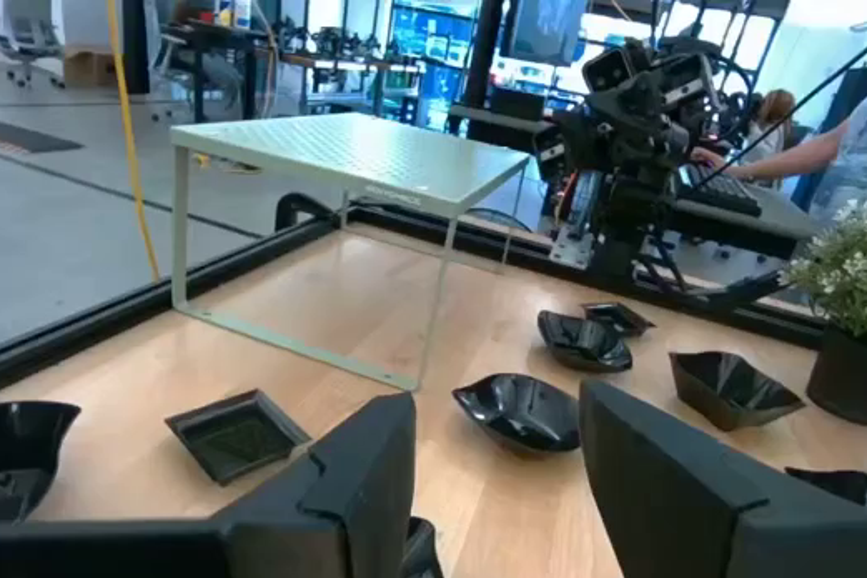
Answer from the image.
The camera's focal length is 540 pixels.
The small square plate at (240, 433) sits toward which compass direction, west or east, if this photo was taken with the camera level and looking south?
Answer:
east
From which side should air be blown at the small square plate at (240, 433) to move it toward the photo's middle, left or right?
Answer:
left
